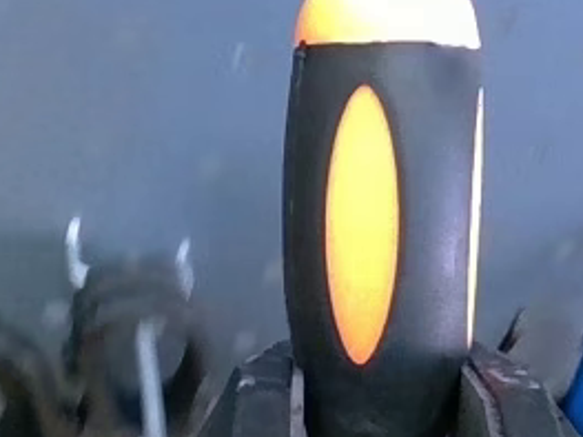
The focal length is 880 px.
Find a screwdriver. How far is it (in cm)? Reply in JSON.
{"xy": [384, 96], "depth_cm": 10.3}
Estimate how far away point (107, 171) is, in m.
0.193
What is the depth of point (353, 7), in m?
0.103
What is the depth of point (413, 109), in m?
0.104
